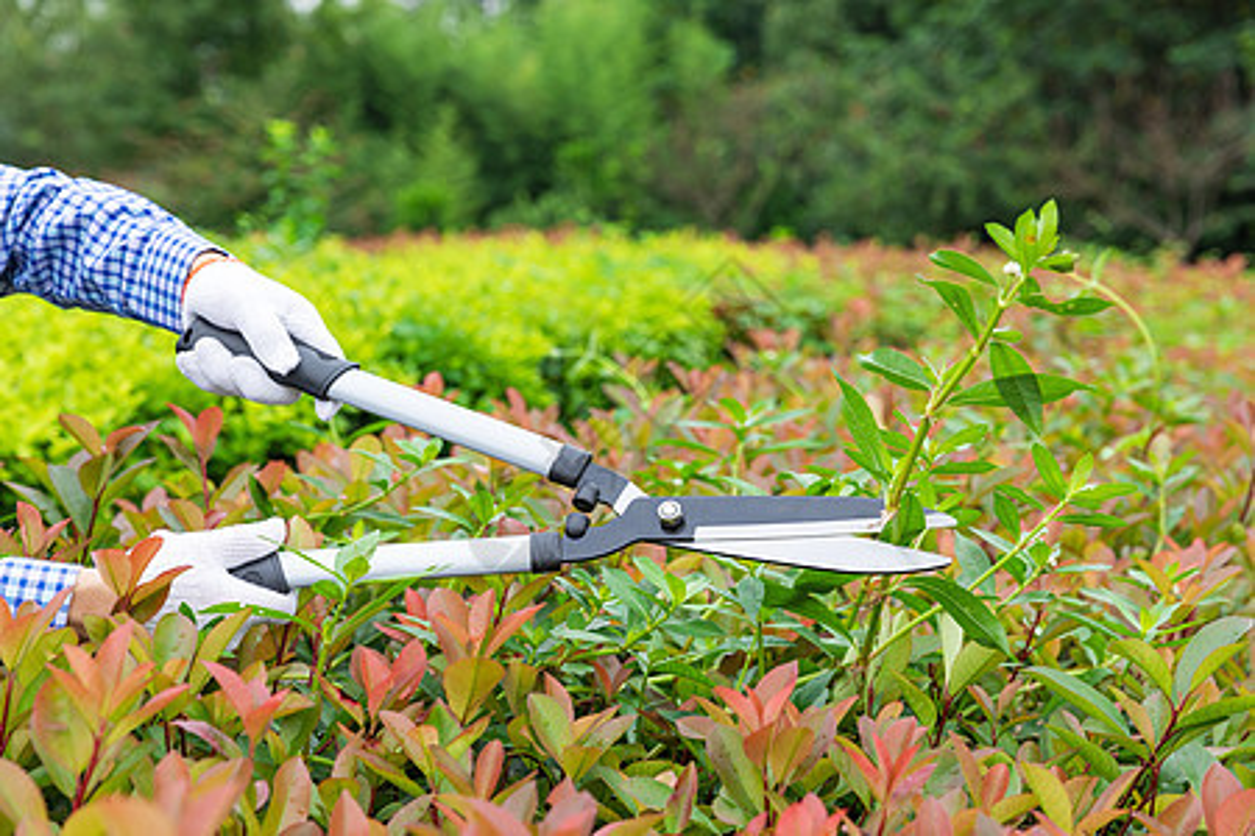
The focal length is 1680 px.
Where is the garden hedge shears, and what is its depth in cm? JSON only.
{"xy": [592, 489], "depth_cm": 123.9}
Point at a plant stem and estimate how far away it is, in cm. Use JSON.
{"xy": [946, 397], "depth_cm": 115.0}
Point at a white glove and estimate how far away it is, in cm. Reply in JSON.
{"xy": [257, 327], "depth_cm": 135.1}
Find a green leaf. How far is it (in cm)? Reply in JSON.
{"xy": [994, 397], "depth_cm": 114.6}
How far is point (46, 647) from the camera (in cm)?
106.0
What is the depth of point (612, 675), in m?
1.17
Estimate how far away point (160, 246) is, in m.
1.45
